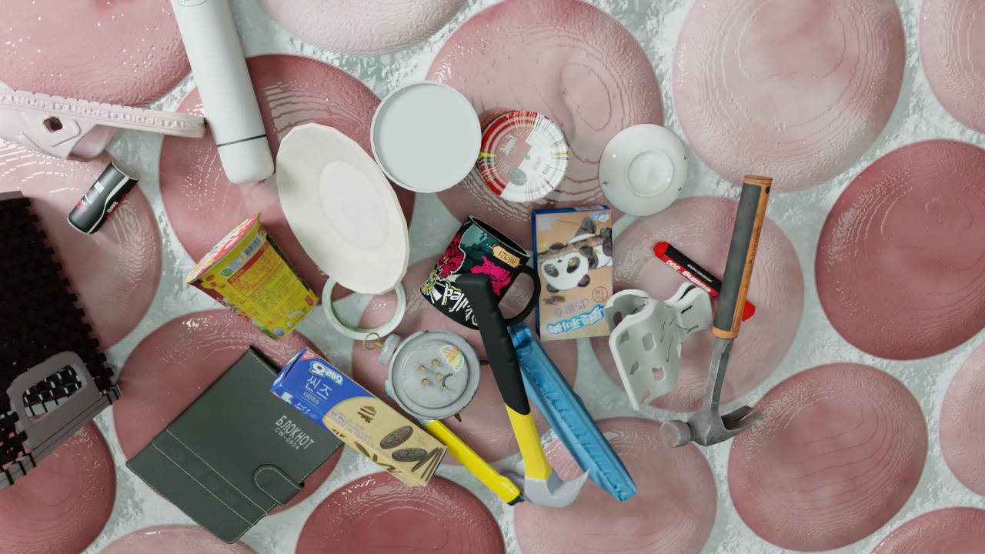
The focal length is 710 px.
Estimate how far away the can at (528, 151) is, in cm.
72.9
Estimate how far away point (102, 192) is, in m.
0.732
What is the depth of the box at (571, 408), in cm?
82.4
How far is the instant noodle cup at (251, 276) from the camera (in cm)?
75.8
